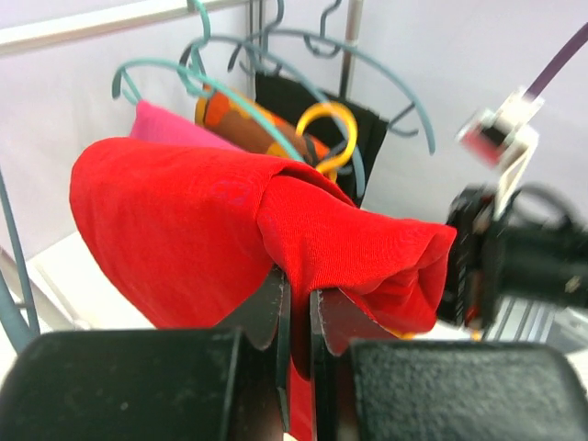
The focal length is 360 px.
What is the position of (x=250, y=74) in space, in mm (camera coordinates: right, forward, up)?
(-84, 619, 253)

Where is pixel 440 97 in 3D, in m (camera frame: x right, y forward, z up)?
(0.253, 0.636, 0.220)

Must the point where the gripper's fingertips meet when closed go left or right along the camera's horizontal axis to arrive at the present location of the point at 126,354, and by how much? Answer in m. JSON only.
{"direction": "left", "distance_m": 0.017}

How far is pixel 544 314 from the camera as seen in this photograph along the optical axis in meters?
0.69

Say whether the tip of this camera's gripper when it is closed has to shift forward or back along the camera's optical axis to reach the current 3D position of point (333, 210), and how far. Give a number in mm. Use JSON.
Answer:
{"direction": "back", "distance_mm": 21}

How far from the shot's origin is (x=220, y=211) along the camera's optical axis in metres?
0.14

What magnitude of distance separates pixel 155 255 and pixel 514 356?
17.3 cm

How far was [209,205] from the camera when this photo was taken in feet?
0.48

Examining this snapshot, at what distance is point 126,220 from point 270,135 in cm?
33.7

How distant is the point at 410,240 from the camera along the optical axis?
12.2 cm

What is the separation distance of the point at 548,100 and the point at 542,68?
48 mm

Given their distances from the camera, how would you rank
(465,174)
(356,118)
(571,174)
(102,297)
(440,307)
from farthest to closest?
(465,174)
(102,297)
(571,174)
(356,118)
(440,307)

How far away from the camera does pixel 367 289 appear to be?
0.376 ft

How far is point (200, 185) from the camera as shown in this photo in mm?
150

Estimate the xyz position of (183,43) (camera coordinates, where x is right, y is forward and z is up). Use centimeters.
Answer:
(-22.3, 68.9, 34.3)

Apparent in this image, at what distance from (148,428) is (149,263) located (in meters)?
0.17

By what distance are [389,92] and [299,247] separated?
0.65 meters

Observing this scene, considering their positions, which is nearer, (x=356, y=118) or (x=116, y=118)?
(x=356, y=118)

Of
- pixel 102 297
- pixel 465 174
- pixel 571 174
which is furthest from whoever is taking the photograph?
pixel 465 174

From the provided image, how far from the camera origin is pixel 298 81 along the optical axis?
0.58 metres

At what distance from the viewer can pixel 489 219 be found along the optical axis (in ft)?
0.76

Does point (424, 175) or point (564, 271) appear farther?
point (424, 175)

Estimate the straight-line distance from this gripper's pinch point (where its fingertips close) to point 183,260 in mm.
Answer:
58

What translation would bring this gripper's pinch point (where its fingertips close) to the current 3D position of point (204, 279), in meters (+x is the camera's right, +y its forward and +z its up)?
(-0.044, 0.014, -0.007)

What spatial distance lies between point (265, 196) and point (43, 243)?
0.72m

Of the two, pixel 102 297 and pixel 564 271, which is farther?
pixel 102 297

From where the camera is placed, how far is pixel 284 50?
30.31 inches
